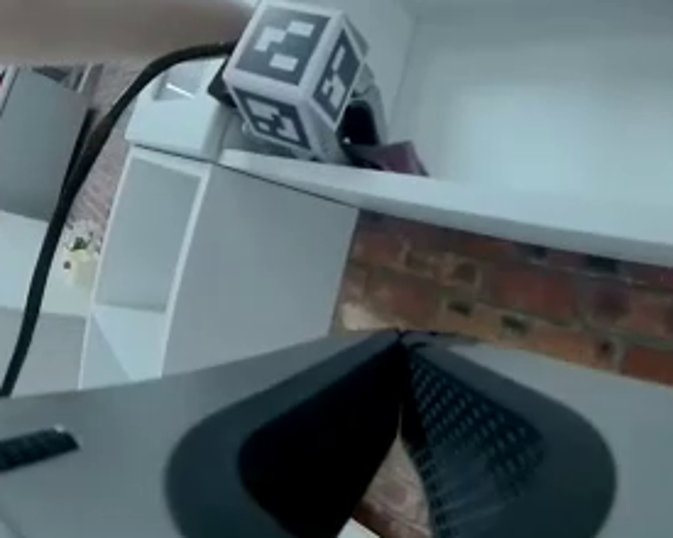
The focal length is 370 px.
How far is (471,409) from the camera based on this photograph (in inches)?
3.28

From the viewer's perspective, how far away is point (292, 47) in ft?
0.65

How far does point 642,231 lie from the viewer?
121mm

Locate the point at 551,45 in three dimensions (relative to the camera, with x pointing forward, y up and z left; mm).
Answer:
(342, 260, -262)

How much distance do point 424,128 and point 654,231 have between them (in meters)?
0.39

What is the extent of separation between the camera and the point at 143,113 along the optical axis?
0.48m

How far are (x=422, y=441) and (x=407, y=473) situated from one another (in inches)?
20.00

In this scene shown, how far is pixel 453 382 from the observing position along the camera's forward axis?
89mm

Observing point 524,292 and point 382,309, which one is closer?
point 524,292

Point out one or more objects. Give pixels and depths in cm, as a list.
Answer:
- shelf (644, 228): 12.0 cm
- cloth (392, 160): 33.5 cm

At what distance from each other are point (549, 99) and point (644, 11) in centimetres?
16.2

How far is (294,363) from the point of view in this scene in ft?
0.32

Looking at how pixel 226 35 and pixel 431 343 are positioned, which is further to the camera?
pixel 226 35

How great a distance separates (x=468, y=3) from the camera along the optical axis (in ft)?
1.29

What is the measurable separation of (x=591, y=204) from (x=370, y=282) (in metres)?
0.47

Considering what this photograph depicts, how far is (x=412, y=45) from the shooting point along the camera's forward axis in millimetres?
478

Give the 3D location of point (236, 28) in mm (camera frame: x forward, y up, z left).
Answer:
(254, 186, 88)

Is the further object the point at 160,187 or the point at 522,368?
the point at 160,187
